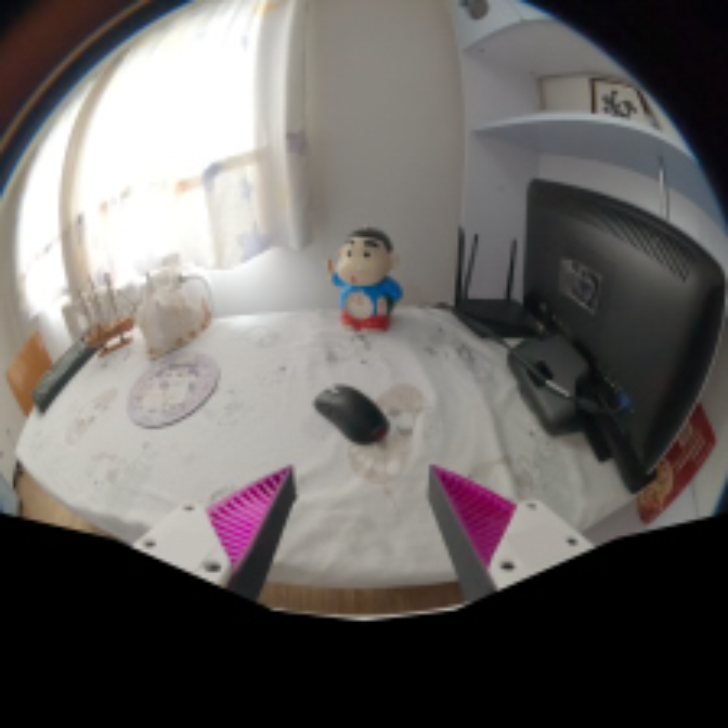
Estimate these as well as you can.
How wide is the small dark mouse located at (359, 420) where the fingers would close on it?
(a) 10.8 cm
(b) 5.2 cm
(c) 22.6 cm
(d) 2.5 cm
b
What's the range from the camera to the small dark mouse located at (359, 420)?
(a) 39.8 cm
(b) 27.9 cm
a
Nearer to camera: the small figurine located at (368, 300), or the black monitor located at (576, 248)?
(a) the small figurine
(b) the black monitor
b
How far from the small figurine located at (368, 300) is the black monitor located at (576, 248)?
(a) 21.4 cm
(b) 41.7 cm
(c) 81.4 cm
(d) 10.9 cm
b
